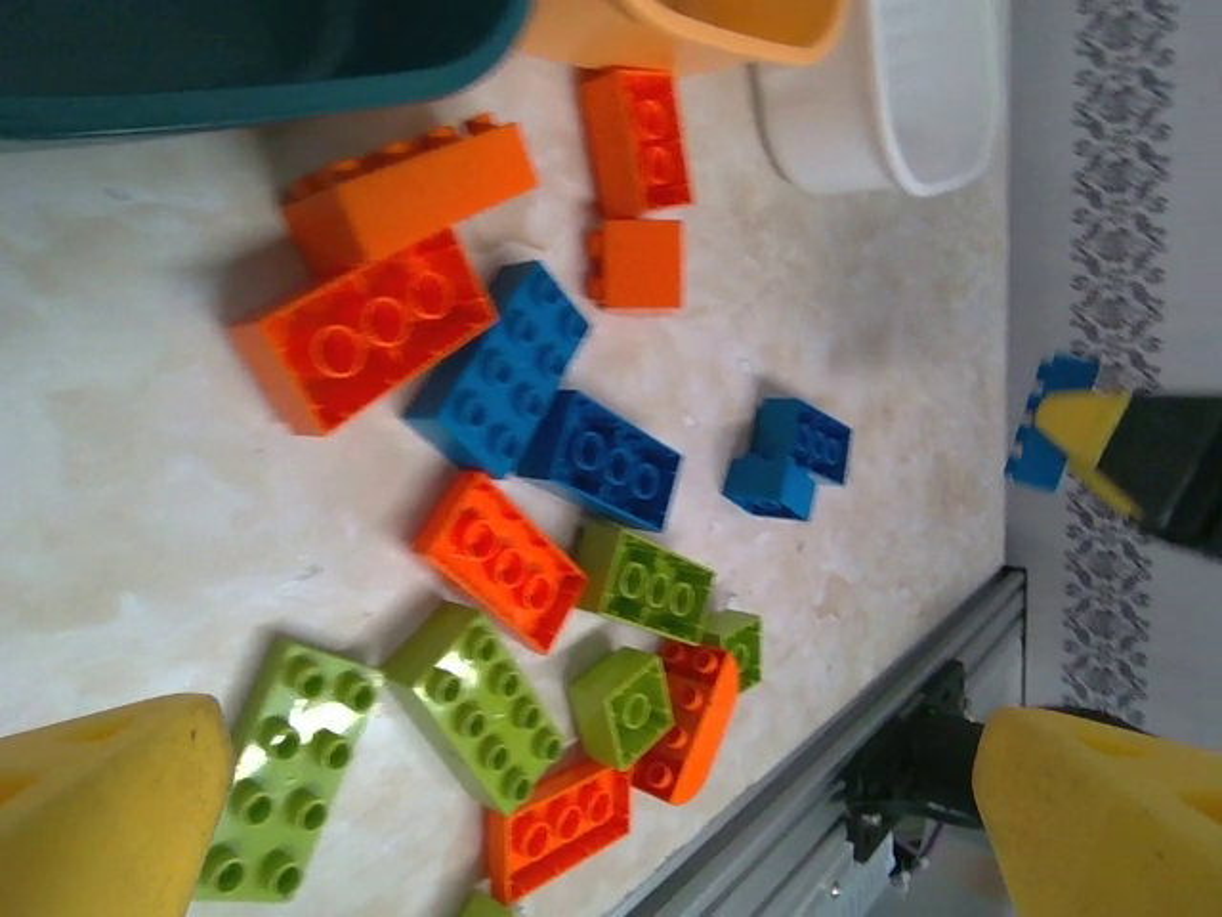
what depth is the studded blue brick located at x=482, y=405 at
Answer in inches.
8.7 in.
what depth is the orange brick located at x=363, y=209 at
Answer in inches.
7.1 in.
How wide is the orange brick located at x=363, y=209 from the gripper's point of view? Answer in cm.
2.4 cm.
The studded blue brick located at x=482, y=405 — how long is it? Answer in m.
0.064 m.
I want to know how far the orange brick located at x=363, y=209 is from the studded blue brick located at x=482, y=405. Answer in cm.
6.4 cm.
